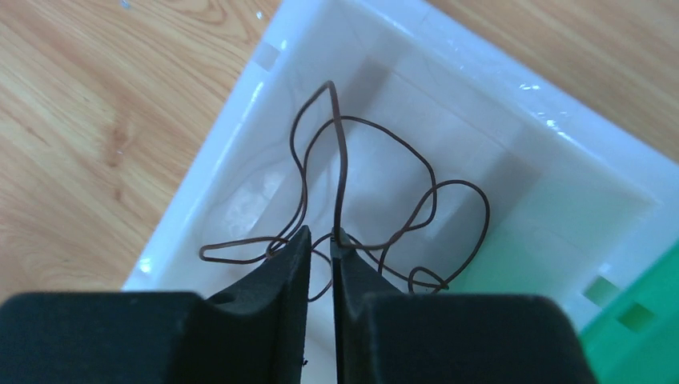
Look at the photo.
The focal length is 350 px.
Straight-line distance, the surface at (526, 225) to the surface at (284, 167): 116 mm.
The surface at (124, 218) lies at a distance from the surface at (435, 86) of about 200 mm.
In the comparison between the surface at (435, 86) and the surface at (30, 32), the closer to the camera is the surface at (435, 86).
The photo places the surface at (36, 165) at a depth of 225 mm.
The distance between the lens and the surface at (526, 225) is 140 mm.
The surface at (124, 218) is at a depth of 216 mm.
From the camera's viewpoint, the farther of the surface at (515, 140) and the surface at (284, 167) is the surface at (284, 167).
